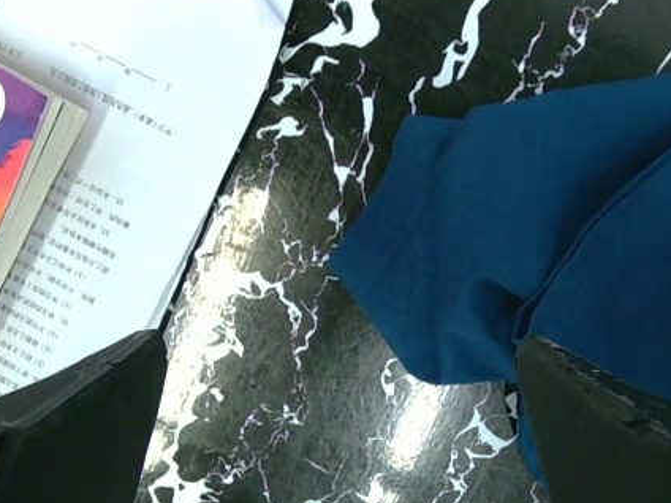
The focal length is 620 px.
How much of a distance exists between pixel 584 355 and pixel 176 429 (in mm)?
198

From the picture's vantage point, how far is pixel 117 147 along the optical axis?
29.7 centimetres

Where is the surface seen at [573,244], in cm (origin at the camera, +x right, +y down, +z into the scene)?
(9.6, -0.3, 24.5)

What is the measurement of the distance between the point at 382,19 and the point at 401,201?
88 mm

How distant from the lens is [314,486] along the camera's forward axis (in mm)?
307

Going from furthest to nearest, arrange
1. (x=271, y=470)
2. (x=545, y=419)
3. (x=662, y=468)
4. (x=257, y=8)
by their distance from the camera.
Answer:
(x=271, y=470) > (x=257, y=8) > (x=545, y=419) > (x=662, y=468)

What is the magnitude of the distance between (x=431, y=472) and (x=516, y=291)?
113 mm

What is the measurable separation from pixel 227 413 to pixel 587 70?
0.241m

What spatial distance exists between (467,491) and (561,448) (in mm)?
201

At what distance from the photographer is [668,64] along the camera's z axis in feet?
0.947

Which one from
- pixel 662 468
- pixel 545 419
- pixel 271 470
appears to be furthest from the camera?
pixel 271 470

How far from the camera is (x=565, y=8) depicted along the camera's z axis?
289 mm

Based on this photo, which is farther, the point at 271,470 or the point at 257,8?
the point at 271,470

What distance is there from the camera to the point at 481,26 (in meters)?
0.291

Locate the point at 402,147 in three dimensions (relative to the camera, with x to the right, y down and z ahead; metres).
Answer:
(0.030, -0.046, 0.278)

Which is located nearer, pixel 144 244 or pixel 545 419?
pixel 545 419

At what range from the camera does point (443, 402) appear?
0.990 ft

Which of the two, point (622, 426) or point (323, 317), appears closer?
point (622, 426)

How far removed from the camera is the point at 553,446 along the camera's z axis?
125mm

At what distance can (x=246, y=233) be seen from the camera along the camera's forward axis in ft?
0.988

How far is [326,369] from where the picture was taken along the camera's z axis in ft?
0.995

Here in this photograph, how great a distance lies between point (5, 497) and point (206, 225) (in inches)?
8.88

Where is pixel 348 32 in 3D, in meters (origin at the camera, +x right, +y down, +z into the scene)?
(0.007, -0.103, 0.294)
